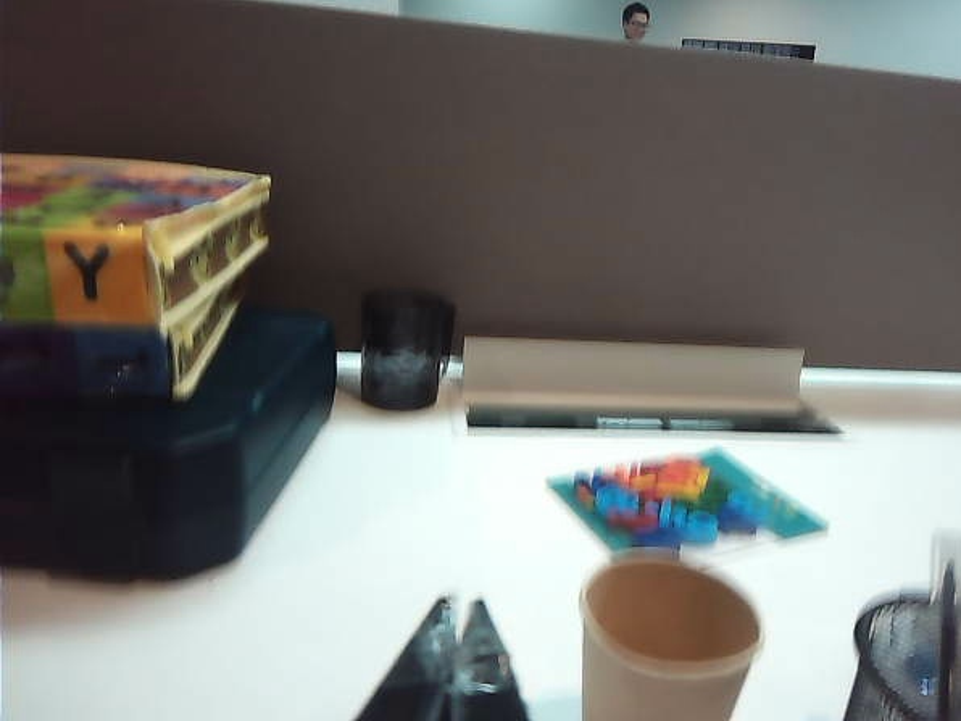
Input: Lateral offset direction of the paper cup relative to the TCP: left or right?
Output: right
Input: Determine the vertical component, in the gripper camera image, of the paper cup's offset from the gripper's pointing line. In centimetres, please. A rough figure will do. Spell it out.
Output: twenty-one centimetres down
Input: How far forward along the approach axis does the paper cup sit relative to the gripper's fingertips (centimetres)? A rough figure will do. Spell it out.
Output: seventeen centimetres
